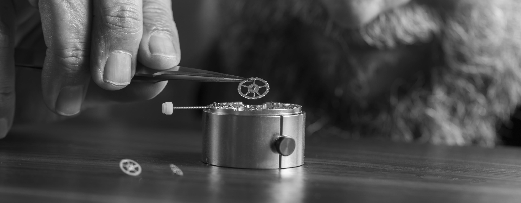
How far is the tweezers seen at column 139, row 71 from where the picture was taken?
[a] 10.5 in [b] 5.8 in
[a] 10.5 in
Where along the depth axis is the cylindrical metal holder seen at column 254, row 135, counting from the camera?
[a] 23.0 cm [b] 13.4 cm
[a] 23.0 cm
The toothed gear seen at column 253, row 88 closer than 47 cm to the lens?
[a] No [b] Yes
[b] Yes
